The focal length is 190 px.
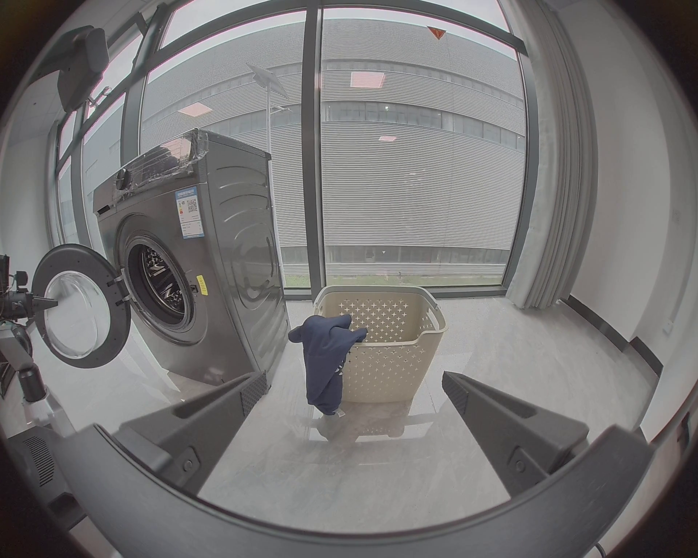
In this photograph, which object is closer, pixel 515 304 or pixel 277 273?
pixel 277 273

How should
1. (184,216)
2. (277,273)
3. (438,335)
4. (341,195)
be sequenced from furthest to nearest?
(341,195)
(277,273)
(438,335)
(184,216)

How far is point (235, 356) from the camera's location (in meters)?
0.50

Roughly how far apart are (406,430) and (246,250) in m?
0.75

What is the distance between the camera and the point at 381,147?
920 mm

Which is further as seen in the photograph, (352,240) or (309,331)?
(352,240)

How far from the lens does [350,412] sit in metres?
0.56

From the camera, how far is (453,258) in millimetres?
1226

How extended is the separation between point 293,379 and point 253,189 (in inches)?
28.04

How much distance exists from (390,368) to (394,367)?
12 millimetres

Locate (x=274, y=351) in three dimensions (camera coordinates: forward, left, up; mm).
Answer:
(696, 300, -295)

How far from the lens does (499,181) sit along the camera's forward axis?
3.178 feet

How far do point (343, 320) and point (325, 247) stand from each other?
0.76m

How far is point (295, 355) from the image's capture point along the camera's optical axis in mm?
805

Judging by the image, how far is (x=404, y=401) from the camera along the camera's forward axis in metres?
0.59

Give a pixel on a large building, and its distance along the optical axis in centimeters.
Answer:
(421, 189), 102.2 centimeters

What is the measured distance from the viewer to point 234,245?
44.6 cm

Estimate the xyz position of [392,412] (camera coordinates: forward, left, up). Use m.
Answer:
(0.556, -0.148, -0.465)
